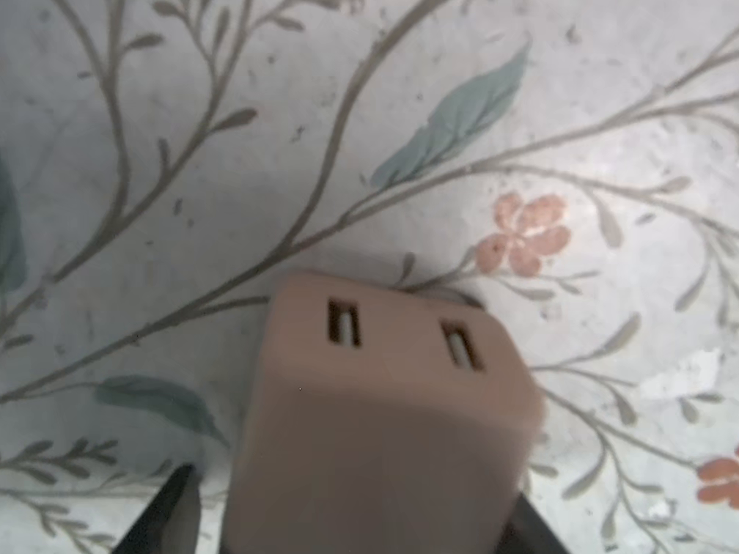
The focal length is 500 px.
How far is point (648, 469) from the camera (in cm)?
10.1
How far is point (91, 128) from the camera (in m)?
0.07
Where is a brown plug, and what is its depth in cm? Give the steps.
Location: (377, 457)
Edges: (240, 434), (519, 492)
Size in the image = √((519 − 240)² + (492 − 434)²) = 285 px
True size ≈ 3.9 cm
Depth = focal length × true size / size in the image = 500 × 3.9 / 285 = 6.8 cm
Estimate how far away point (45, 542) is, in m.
0.11
